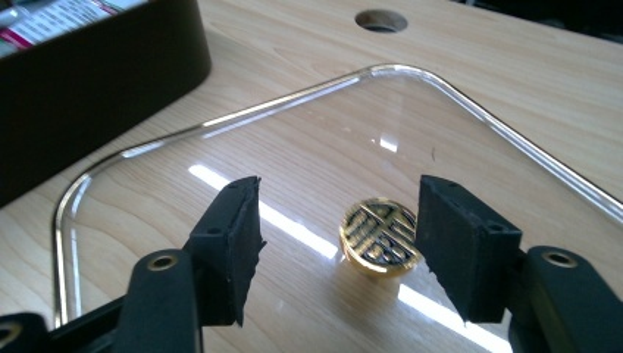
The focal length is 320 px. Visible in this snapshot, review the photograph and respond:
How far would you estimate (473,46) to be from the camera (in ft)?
0.90

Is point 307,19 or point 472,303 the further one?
point 307,19

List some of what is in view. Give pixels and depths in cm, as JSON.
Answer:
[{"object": "gold knob", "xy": [378, 236], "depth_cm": 12.2}, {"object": "box wall", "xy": [94, 66], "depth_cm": 16.5}]

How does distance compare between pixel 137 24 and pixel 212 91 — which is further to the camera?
pixel 212 91

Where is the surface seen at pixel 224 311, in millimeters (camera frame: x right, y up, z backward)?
(-18, -28, -66)

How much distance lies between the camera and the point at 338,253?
5.86 inches

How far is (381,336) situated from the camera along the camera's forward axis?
0.13m

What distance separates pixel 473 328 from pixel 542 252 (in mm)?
86

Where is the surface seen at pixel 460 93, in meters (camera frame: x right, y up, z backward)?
(0.109, 0.060, -0.231)

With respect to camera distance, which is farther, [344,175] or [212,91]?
[212,91]

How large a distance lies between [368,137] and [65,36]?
16.4cm

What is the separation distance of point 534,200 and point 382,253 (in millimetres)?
108

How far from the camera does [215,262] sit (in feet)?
0.21

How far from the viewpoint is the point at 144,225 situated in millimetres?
156

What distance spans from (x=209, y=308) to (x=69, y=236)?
0.13 m

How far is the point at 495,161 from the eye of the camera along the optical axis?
0.618 feet

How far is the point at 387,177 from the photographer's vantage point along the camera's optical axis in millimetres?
179

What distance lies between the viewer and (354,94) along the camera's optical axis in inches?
8.89
